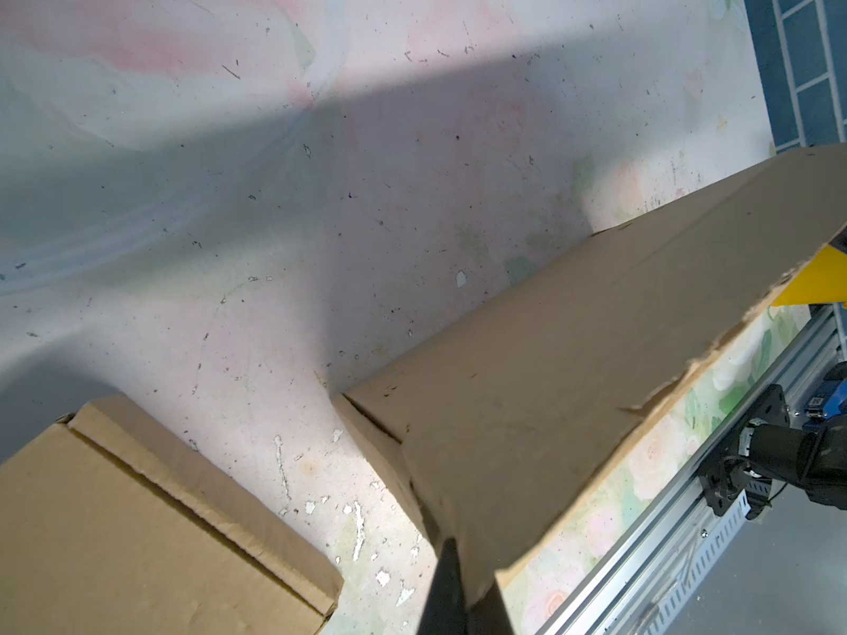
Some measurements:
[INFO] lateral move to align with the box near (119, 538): left: 15.4 centimetres
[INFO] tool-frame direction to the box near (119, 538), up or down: down
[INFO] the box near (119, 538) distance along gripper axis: 4.9 centimetres
